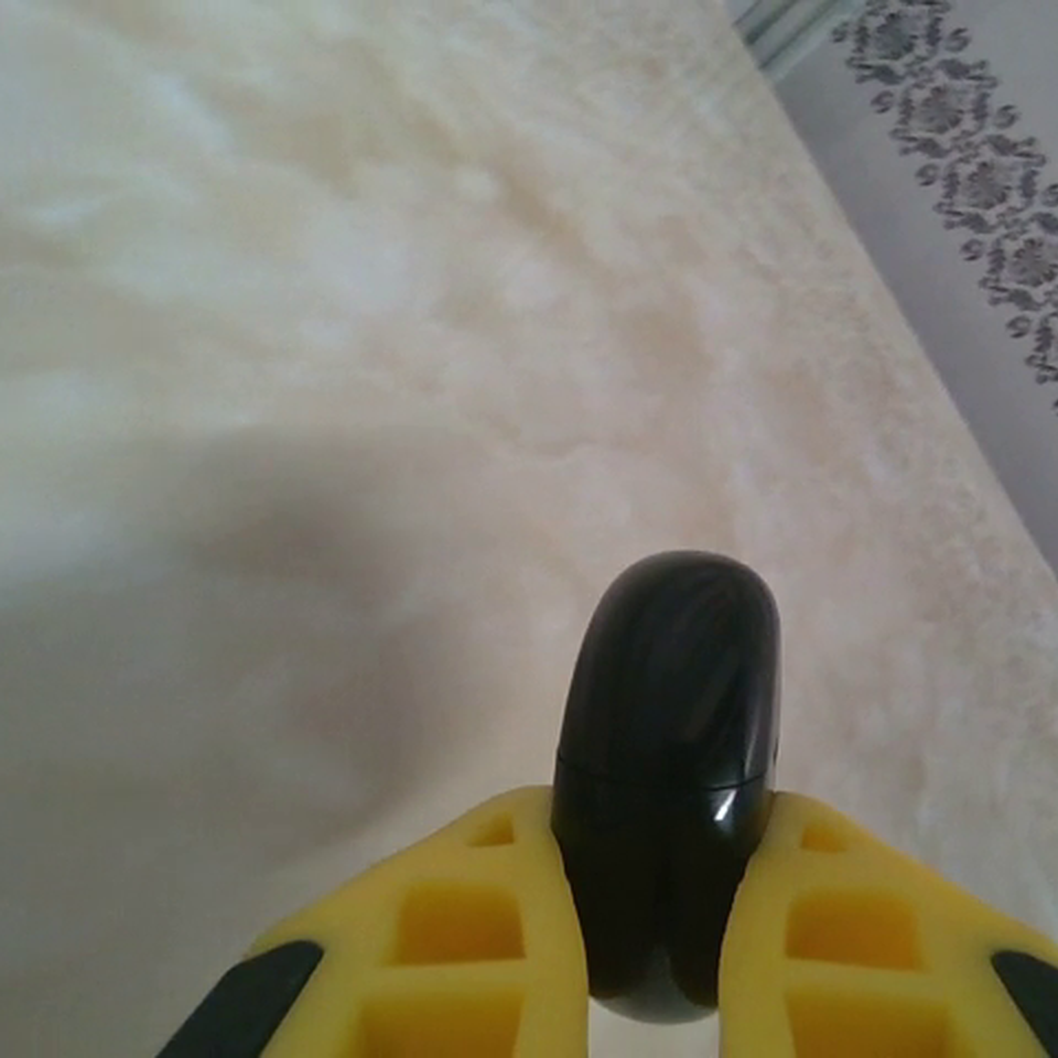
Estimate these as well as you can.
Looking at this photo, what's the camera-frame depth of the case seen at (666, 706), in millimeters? 77
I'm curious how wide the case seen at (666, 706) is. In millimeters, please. 20
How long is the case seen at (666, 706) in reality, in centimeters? 4.2
